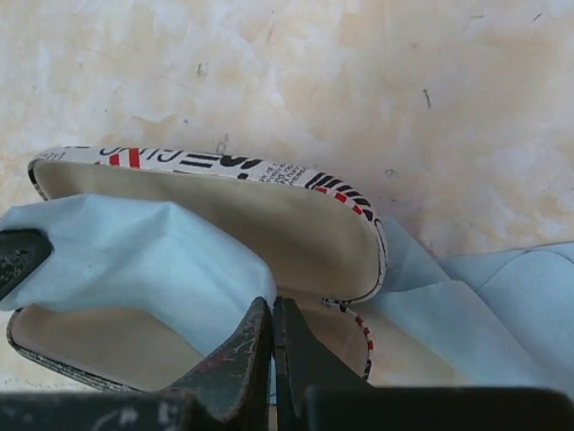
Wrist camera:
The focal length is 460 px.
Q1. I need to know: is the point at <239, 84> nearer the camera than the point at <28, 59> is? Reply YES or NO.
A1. YES.

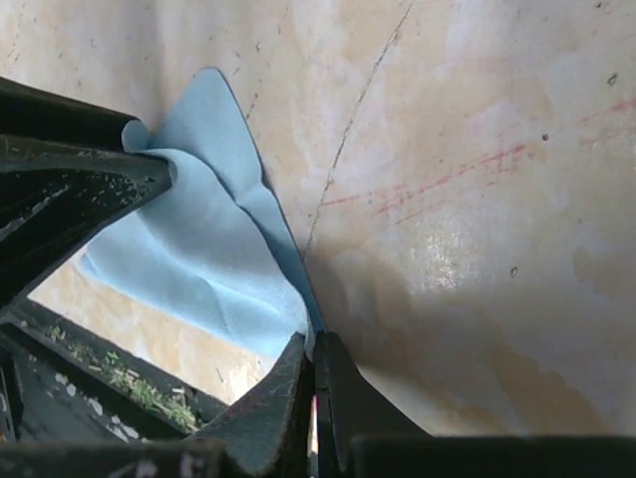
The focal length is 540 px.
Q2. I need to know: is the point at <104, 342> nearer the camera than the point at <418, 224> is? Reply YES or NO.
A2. NO.

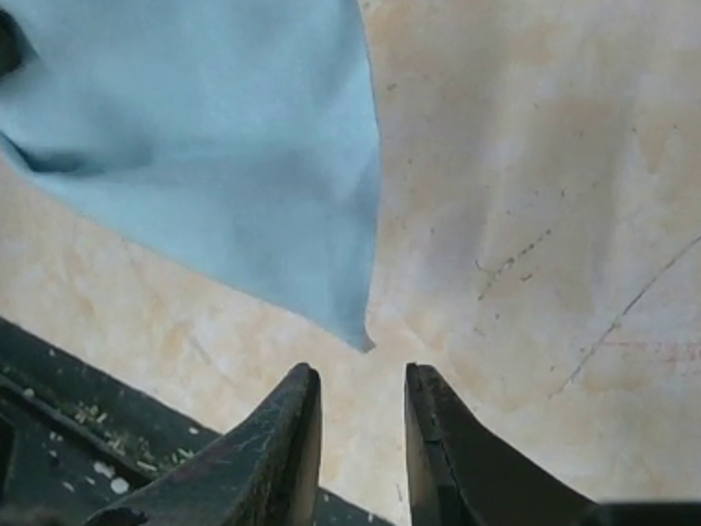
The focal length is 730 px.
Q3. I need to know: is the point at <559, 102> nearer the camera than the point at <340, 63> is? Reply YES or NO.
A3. NO.

